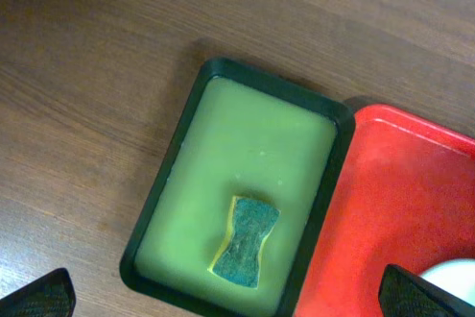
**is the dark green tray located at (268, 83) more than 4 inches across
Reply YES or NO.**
YES.

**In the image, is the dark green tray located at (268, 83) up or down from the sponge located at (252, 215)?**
Up.

